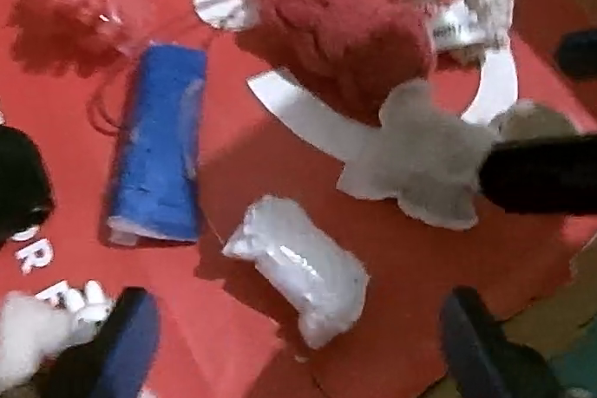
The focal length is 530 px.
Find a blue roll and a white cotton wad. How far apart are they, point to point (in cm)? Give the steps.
Blue roll: at (154, 201), depth: about 16.7 cm
White cotton wad: at (308, 268), depth: about 15.8 cm
Gap across the image: about 5.3 cm
Depth gap = 16.7 - 15.8 = 0.9 cm
Total distance = sqrt(gap across the image^2 + depth gap^2) = sqrt(5.3^2 + 0.9^2) = 5.4 cm
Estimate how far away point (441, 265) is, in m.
0.187
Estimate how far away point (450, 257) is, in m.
0.190
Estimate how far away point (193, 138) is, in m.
0.183
